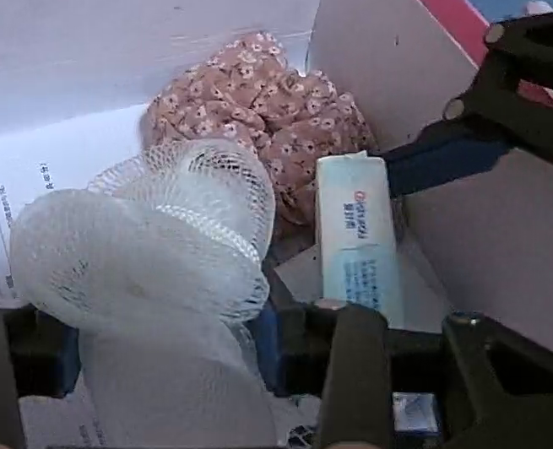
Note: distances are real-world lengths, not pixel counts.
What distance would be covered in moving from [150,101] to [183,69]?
0.075 feet

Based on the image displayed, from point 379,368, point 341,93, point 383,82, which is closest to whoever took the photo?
point 379,368

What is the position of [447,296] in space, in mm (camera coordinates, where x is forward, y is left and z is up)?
(279, -78, -34)

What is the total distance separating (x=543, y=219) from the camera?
0.710 ft

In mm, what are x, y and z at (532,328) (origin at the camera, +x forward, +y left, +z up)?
(236, -103, -44)

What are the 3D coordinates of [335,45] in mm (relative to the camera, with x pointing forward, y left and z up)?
(296, -30, 85)

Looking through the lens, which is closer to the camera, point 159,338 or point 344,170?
point 159,338

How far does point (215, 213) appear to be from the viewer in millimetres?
142

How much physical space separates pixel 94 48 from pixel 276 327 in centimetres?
18.0

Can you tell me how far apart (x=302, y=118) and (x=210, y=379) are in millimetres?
175

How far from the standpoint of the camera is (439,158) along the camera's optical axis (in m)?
0.188

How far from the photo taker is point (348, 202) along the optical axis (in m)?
0.187

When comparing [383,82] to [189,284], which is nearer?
[189,284]

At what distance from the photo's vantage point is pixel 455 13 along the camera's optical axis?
223 mm

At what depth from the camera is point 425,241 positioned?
0.934ft

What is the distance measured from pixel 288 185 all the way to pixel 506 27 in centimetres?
11.3

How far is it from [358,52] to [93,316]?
0.208 meters

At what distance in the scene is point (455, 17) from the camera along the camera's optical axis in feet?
0.734

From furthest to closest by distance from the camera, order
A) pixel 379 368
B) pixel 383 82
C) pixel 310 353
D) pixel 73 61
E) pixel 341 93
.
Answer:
pixel 341 93
pixel 383 82
pixel 73 61
pixel 310 353
pixel 379 368

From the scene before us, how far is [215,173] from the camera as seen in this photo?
15.1cm

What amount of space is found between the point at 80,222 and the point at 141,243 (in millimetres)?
13

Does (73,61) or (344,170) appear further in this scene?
(73,61)

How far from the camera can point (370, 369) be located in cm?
9.0
